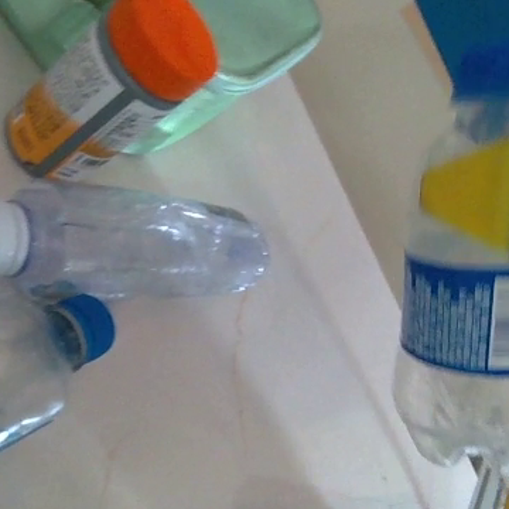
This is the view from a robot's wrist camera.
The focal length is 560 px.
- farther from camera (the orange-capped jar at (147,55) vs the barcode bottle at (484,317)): orange-capped jar
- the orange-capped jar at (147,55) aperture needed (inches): 1.9
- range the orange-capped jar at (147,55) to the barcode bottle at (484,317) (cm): 16.7
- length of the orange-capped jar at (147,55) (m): 0.116
